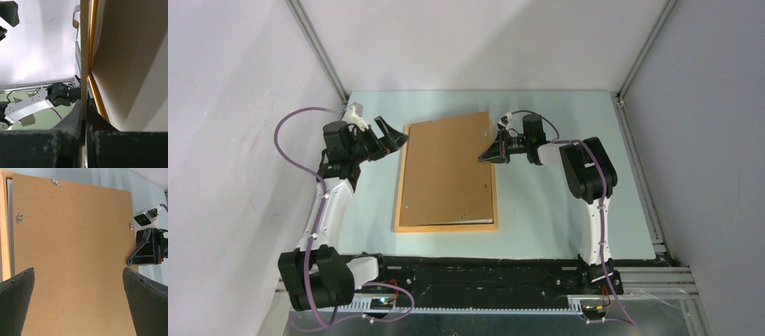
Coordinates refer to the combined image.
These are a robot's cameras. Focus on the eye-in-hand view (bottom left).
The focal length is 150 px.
(1) What about the board at [73, 238], within 20 in of the jaw tips?
Solution: yes
(2) Compute the distance along the gripper's forward axis from the finger tips to the thin pale strip at [10, 220]. Roughly is fine.
Solution: It's 7 in.
(3) Sideways distance, fingertips to the thin pale strip at [10, 220]? Roughly is fine.
Solution: My estimate is 6 in to the left.
